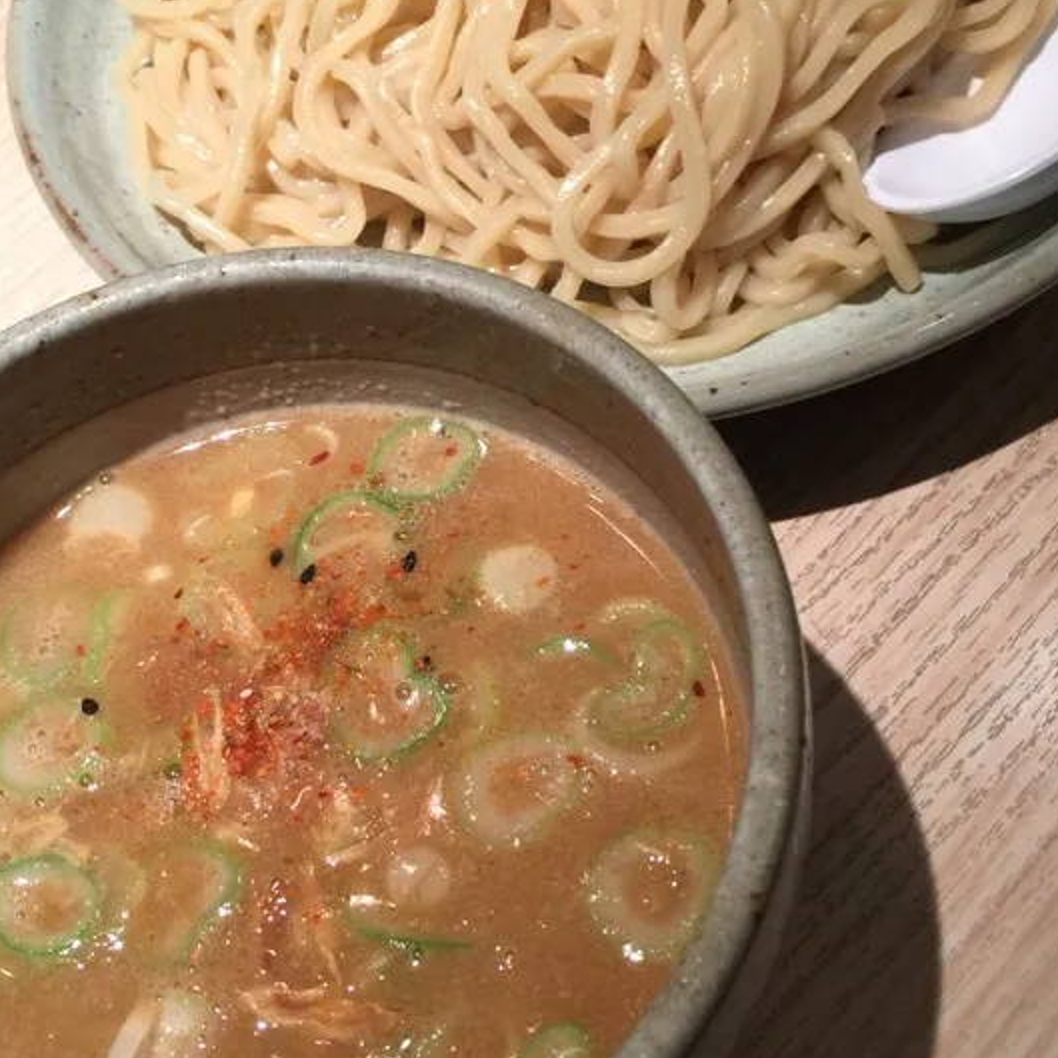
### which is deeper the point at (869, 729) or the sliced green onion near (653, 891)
The point at (869, 729) lies farther out.

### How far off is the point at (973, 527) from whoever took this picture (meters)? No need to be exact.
That's 0.31 meters.

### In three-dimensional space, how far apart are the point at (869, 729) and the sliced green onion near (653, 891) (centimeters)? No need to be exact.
My estimate is 7 centimeters.

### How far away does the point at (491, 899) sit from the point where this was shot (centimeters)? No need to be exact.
The point at (491, 899) sits about 24 centimeters away.

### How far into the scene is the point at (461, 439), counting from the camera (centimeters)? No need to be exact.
About 28 centimeters from the camera.

